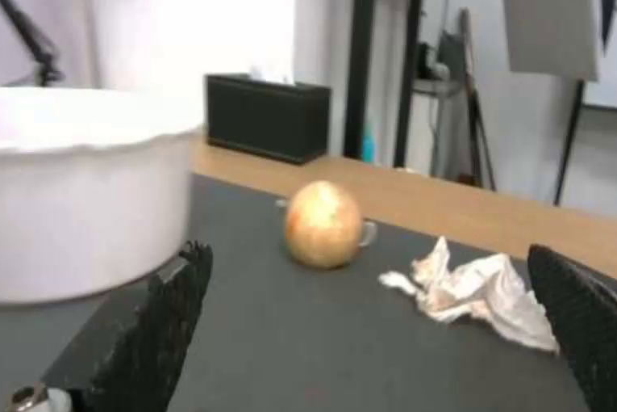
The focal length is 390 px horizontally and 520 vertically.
> what length is the black tissue box at (268, 117)
Give it in centimeters. Tell me briefly.
23 cm, roughly.
> the depth at the wrapped beige ball at (323, 224), in centimeters? Tell me briefly.
Roughly 36 cm from the viewpoint.
> Which is at less depth: the crumpled white tissue at (473, 292) or the black tissue box at (268, 117)? Answer in a sentence.
The crumpled white tissue is closer.
